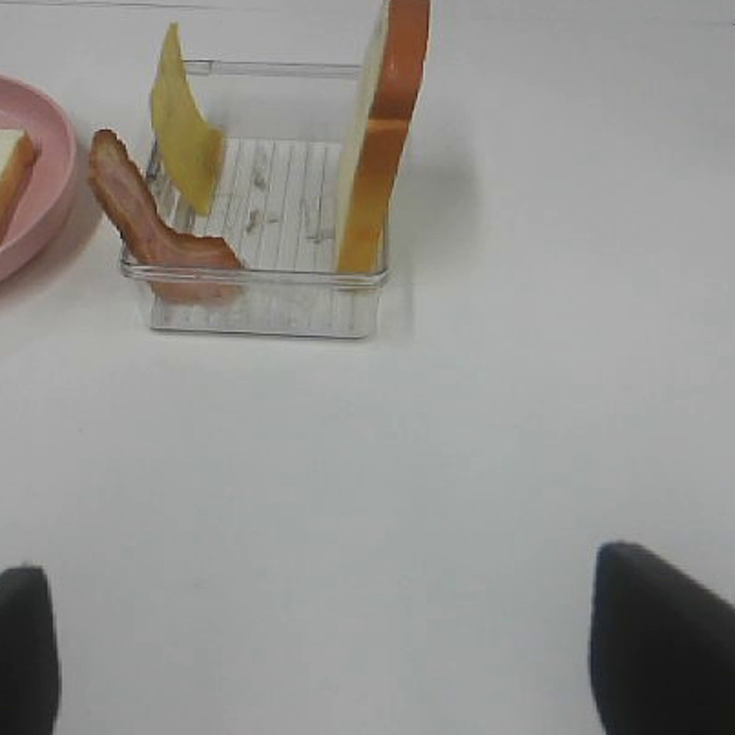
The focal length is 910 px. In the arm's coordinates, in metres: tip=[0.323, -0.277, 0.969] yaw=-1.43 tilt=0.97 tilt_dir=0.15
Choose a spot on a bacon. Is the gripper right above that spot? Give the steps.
Bacon: pixel (154, 241)
Spot straight below the gripper: below the picture
Error right in the picture ≈ -0.072 m
Error up in the picture ≈ 0.278 m
Picture right, in the arm's axes = (cos(yaw), sin(yaw)) = (cos(-1.43), sin(-1.43)) = (0.140, -0.990)
Picture up, in the arm's axes = (-sin(yaw), cos(yaw)) = (0.990, 0.140)
Move = error right * picture right + error up * picture up = -0.072 * (0.140, -0.990) + 0.278 * (0.990, 0.140) = (0.265, 0.110) m
Goal = tip + move = (0.323, -0.277) + (0.265, 0.110) = (0.588, -0.167) m
Distance to move = sqrt(0.265^2 + 0.110^2) = 0.287 m
Lined up (within 0.02 m)? 0.287 >= 0.02, so no
